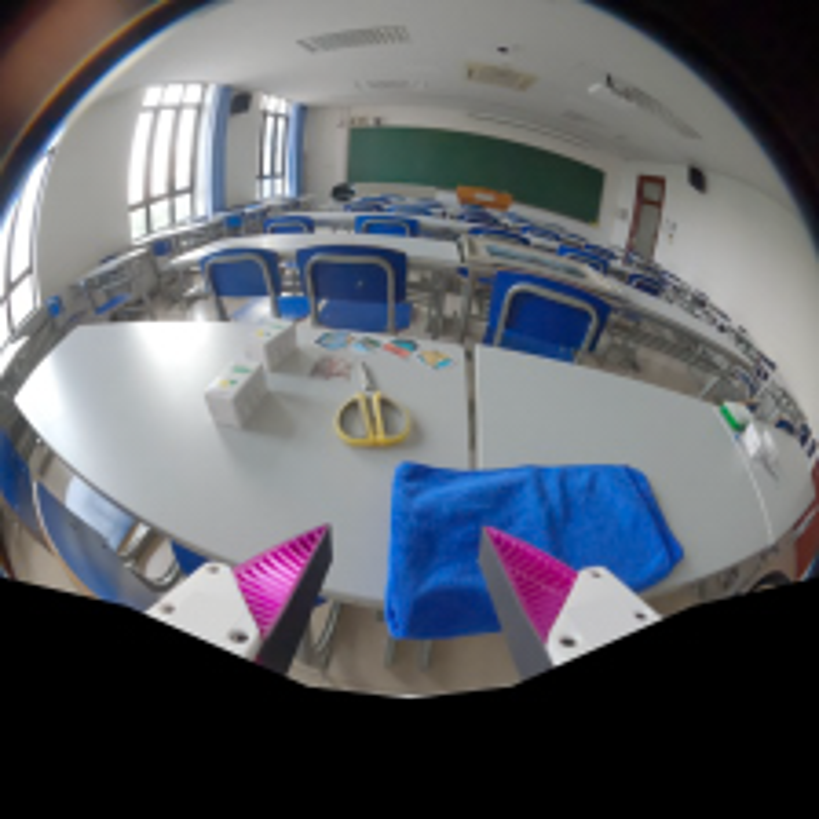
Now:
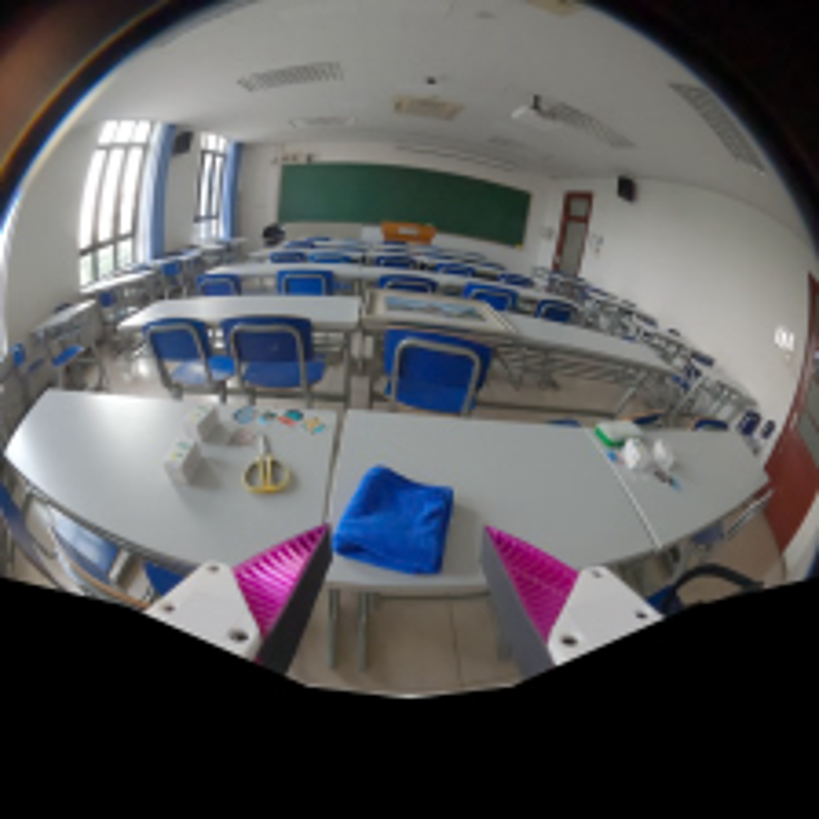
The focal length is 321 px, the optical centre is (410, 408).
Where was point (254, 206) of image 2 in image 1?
[320, 166]
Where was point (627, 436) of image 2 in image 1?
[748, 421]
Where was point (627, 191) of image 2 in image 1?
[697, 182]
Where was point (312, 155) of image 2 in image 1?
[380, 118]
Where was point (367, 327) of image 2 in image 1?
[470, 268]
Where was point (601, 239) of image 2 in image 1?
[674, 225]
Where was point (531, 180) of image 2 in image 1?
[605, 159]
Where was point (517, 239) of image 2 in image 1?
[591, 216]
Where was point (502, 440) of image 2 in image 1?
[653, 404]
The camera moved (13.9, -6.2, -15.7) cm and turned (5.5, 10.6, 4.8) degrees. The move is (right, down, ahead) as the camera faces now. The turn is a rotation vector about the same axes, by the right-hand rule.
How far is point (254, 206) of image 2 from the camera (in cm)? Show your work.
In image 1: (320, 166)
Lens distortion: too large to triangulate
Depth ~ 529.9 cm
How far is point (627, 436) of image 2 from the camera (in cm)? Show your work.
In image 1: (748, 421)
Lens distortion: too large to triangulate
Depth ~ 68.9 cm
